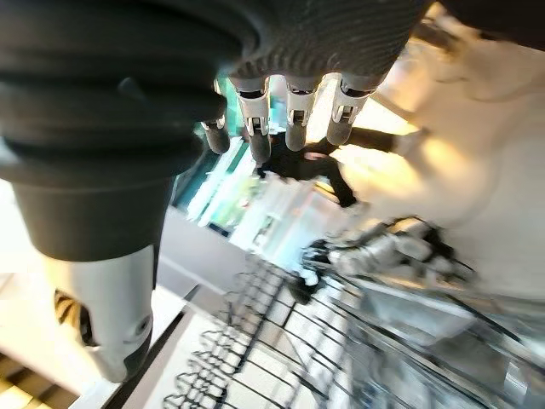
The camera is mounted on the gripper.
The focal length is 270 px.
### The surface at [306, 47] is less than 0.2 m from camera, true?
yes

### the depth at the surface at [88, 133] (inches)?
roughly 1.9 in

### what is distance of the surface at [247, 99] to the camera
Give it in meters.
roughly 0.134 m

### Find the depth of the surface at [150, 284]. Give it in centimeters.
roughly 10.0 cm

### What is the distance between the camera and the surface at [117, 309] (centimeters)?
roughly 10.0 cm

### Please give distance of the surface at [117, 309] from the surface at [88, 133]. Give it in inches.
roughly 2.9 in

